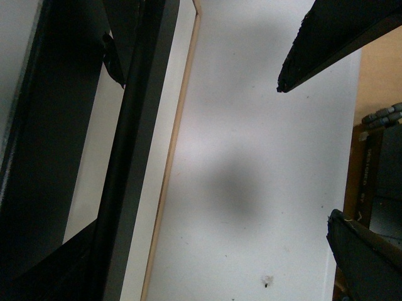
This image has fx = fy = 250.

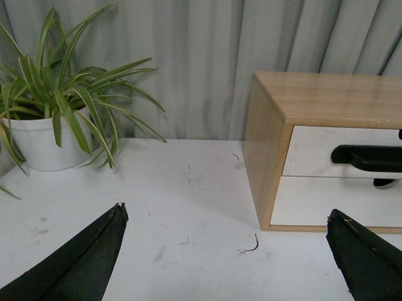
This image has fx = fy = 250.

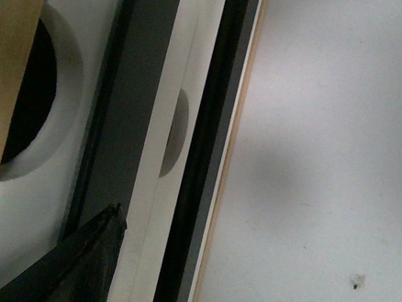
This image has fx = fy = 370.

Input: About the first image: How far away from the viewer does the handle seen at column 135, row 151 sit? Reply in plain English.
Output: It's 6.8 centimeters away.
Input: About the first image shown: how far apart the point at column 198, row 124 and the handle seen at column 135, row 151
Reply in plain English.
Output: That's roughly 17.6 centimeters.
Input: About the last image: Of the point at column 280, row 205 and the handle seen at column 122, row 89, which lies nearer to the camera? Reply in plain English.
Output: Looks like the handle seen at column 122, row 89.
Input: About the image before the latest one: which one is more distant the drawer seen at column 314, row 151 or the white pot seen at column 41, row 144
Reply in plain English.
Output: Probably the white pot.
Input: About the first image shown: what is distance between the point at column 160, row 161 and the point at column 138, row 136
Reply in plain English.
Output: That's roughly 15.5 centimeters.
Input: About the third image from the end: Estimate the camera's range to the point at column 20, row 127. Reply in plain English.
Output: It's 8.4 centimeters away.
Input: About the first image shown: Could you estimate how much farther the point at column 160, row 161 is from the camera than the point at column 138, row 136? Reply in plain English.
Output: 15.4 centimeters, approximately.
